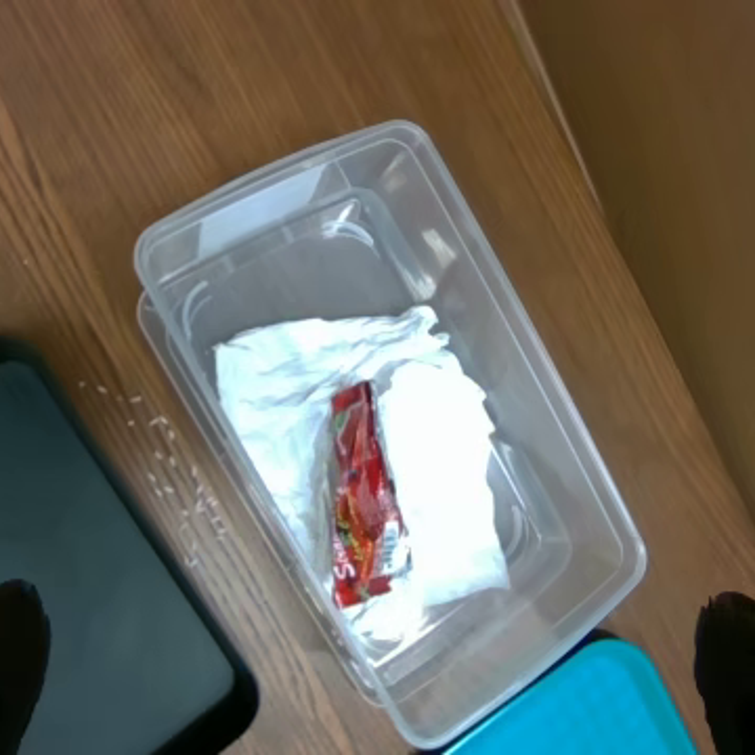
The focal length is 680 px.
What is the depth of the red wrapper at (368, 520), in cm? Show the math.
Real size ≈ 13.0 cm
Opposite edges: (363, 382), (372, 596)
Size in the image = √((372 - 363)² + (596 - 382)²) = 214 px
Distance from the camera = focal length × real size / size in the image = 680 × 13.0 / 214 = 41.3 cm
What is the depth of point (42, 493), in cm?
40.4
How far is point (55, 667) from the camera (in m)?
0.40
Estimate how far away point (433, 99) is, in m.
0.52
